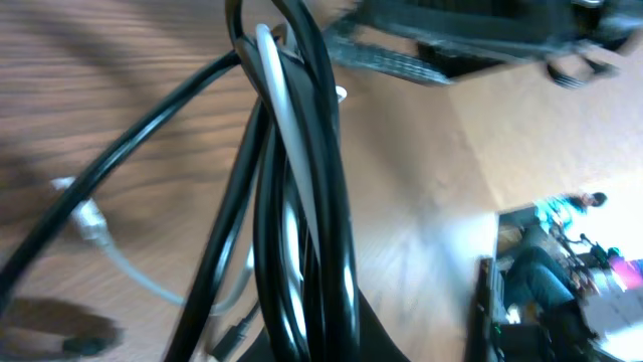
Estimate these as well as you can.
I want the one farther from the camera, the spot at (279, 87) or the spot at (214, 212).

the spot at (214, 212)

Is the spot at (442, 167) less than 14 inches out from the lens? (yes/no)

no

Between the spot at (105, 274) and the spot at (320, 105), which is nearer the lens?

the spot at (320, 105)

Work out how far the spot at (105, 274) is from the spot at (82, 69).

approximately 4.5 inches

Need depth of the spot at (82, 69) from the camera.

approximately 7.1 inches

Estimate depth: the spot at (206, 50).

approximately 10.2 inches

